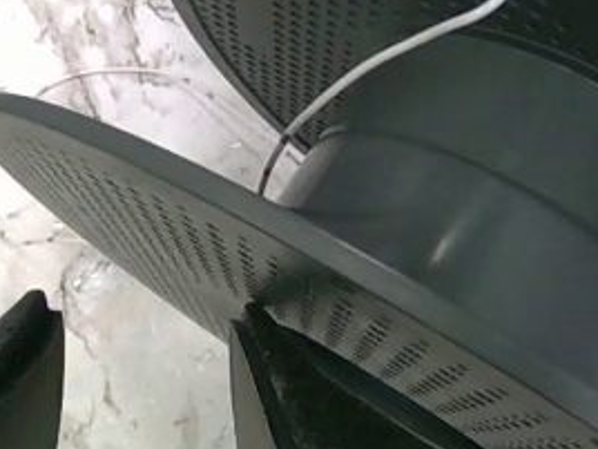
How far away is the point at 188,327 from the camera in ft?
0.974

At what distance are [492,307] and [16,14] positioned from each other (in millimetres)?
273

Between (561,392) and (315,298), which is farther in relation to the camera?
(315,298)

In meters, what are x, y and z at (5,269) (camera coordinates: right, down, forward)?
(-0.108, 0.016, 0.311)

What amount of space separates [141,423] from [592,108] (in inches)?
7.52

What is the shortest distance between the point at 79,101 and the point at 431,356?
0.831 ft

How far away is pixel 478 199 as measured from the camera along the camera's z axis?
0.474 feet

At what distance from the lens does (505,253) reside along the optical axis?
0.466 ft

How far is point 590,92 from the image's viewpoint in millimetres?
148

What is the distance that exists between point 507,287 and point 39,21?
0.263 m

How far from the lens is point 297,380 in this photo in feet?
0.347

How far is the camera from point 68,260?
1.015 feet

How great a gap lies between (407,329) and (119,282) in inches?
8.52

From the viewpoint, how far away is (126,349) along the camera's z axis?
11.67 inches

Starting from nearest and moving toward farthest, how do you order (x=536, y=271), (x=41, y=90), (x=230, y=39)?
(x=536, y=271), (x=230, y=39), (x=41, y=90)

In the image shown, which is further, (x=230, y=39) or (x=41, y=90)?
(x=41, y=90)

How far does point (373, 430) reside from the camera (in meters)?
0.092

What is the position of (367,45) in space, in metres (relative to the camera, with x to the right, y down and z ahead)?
(0.013, -0.035, 0.174)

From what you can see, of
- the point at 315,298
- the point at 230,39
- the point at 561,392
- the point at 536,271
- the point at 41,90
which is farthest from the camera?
the point at 41,90

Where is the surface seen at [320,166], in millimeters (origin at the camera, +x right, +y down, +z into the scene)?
(3, -11, 162)

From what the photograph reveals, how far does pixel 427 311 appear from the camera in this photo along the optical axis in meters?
0.096

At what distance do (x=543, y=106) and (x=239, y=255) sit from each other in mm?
61

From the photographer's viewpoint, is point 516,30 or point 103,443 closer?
point 516,30
